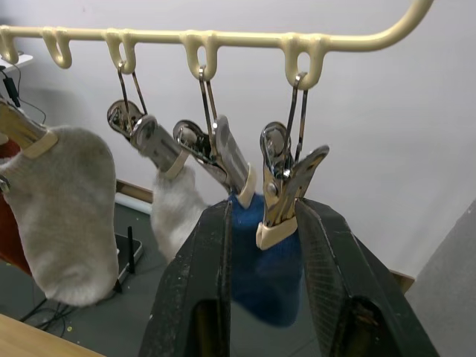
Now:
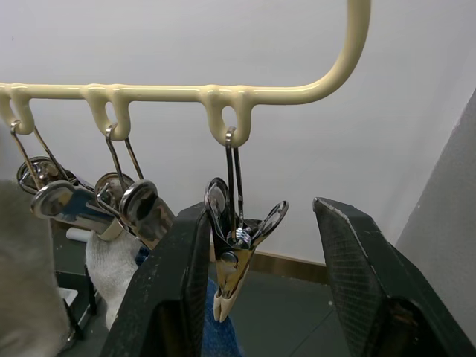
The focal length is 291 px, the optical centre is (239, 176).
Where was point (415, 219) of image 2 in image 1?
[462, 225]
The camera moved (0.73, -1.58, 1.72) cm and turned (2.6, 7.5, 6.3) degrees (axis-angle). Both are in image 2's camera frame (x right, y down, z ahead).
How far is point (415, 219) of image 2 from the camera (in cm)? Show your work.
Match in image 1: (462, 225)
Lens distortion: small
Corrected for the turn = (462, 225) rotated by (-2.6, -7.5, -6.3) degrees = (412, 213)
Disparity in y = 213 − 219 = -6 px, too small to triangulate
Depth ≈ 79.3 cm
